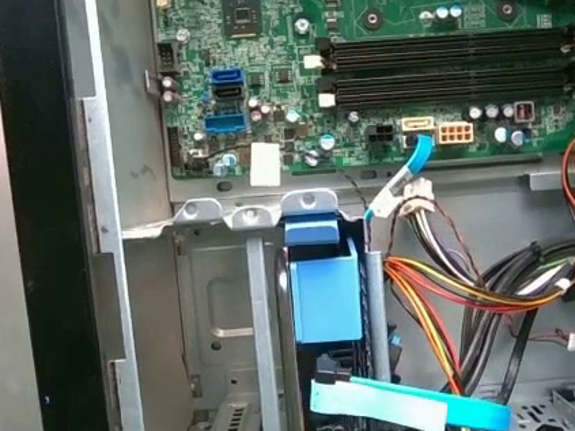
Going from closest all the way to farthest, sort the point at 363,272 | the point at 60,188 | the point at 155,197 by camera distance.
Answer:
the point at 60,188, the point at 363,272, the point at 155,197

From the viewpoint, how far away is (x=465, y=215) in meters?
0.316

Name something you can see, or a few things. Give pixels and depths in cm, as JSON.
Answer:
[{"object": "slotted disk", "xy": [326, 290], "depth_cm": 16.7}]

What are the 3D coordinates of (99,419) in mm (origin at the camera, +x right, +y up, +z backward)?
(-54, -59, -154)

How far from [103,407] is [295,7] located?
23.1cm

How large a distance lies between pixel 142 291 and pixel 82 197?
0.344ft

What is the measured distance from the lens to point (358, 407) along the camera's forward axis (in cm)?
15.6

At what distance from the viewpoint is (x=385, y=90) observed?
0.296m

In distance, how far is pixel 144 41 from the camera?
0.287 m

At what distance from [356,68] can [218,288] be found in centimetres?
15.1

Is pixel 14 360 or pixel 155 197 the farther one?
pixel 14 360

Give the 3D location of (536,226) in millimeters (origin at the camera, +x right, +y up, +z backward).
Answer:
(150, -6, -315)

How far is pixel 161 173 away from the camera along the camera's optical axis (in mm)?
301

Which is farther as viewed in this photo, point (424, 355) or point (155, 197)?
point (424, 355)

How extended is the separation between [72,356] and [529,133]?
0.851ft

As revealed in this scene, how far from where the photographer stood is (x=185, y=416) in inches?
11.77

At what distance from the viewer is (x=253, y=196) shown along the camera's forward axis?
311 millimetres

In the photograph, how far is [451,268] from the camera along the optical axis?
0.925ft
